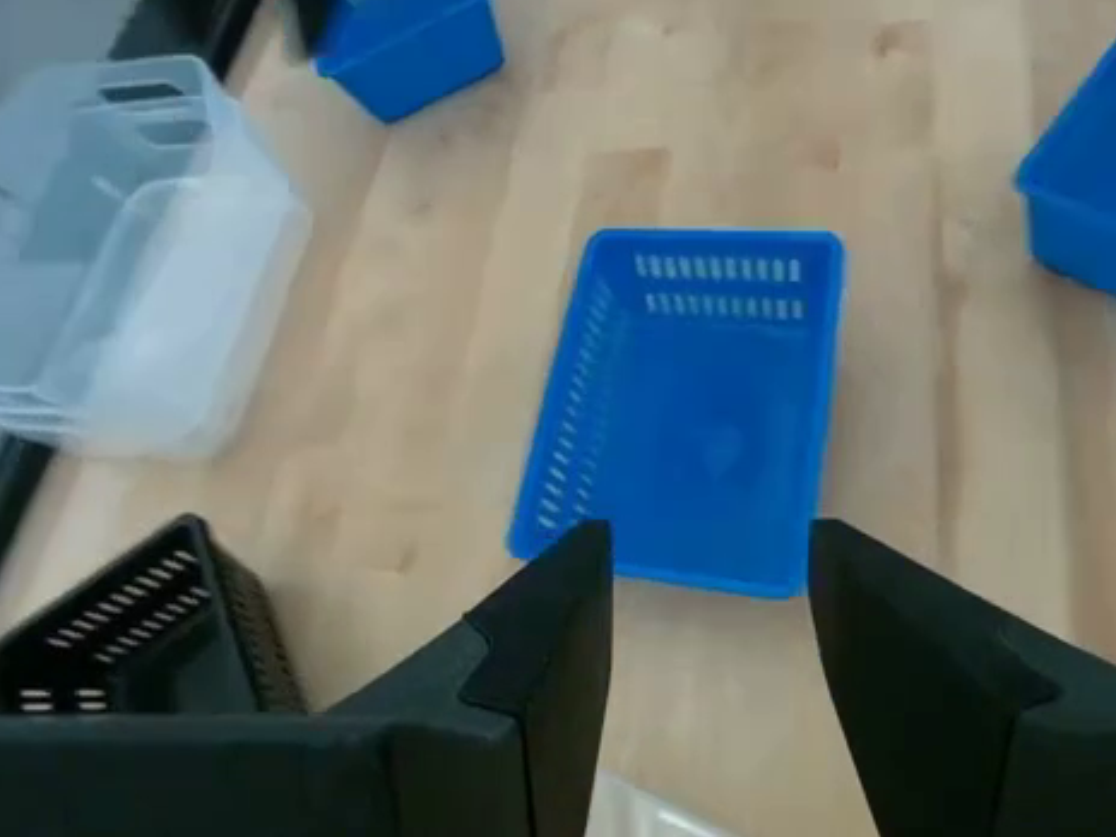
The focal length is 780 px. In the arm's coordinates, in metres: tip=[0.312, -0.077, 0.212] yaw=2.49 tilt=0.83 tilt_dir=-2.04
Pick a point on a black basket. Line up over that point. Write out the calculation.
Black basket: pixel (157, 643)
Where the gripper would land: (785, 718)
Offset right in the image ≈ -0.296 m
Offset up in the image ≈ 0.041 m
Image right, in the arm's axes = (cos(yaw), sin(yaw)) = (cos(2.49), sin(2.49)) = (-0.795, 0.606)
Image up, in the arm's axes = (-sin(yaw), cos(yaw)) = (-0.606, -0.795)
Move = offset right · image right + offset up · image up = -0.296 · (-0.795, 0.606) + 0.041 · (-0.606, -0.795) = (0.210, -0.212) m
Target = tip + move = (0.312, -0.077) + (0.210, -0.212) = (0.522, -0.289) m
Distance to move = √(0.210² + (-0.212)²) = 0.298 m
Lined up to begin with (within 0.02 m)? 0.298 ≥ 0.02, so no
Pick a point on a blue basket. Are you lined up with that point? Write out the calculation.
Blue basket: pixel (679, 436)
Where the gripper would land: (785, 718)
Offset right in the image ≈ -0.038 m
Offset up in the image ≈ 0.123 m
Image right, in the arm's axes = (cos(yaw), sin(yaw)) = (cos(2.49), sin(2.49)) = (-0.795, 0.606)
Image up, in the arm's axes = (-sin(yaw), cos(yaw)) = (-0.606, -0.795)
Move = offset right · image right + offset up · image up = -0.038 · (-0.795, 0.606) + 0.123 · (-0.606, -0.795) = (-0.044, -0.121) m
Target = tip + move = (0.312, -0.077) + (-0.044, -0.121) = (0.268, -0.198) m
Distance to move = √((-0.044)² + (-0.121)²) = 0.129 m
Lined up (within 0.02 m)? 0.129 ≥ 0.02, so no
